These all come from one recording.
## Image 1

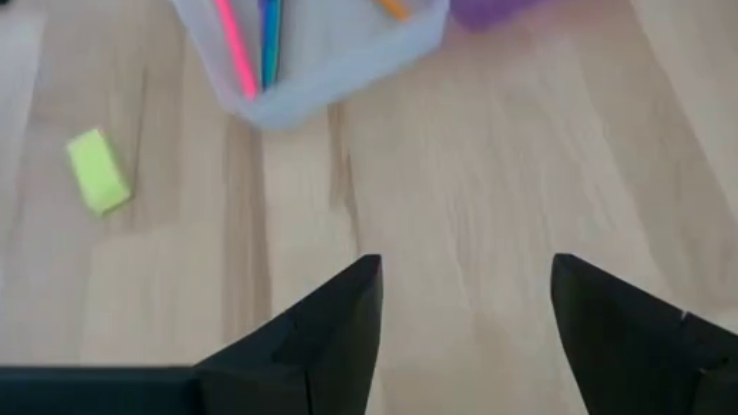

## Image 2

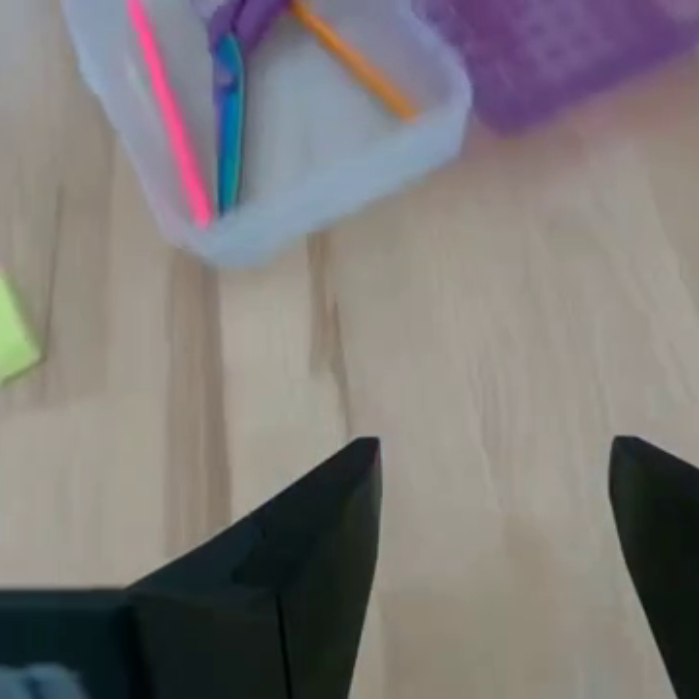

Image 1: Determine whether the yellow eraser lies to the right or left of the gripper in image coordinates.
left
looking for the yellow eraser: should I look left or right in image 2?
left
